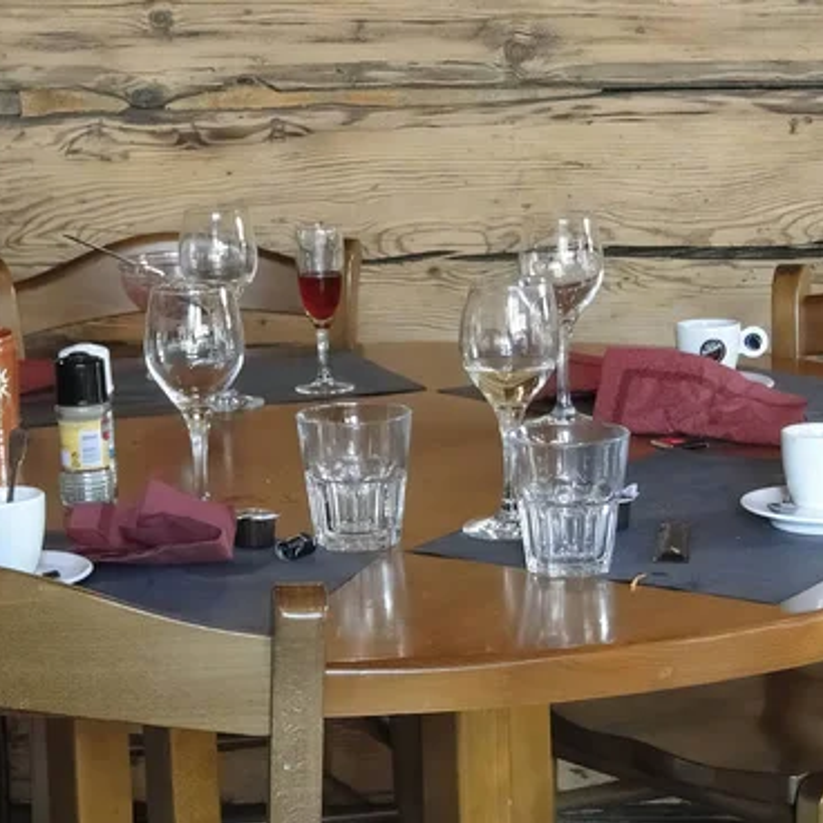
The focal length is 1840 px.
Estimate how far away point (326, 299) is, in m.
2.11
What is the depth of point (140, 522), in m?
1.36
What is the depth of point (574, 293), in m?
1.85
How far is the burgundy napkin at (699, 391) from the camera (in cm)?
175.3
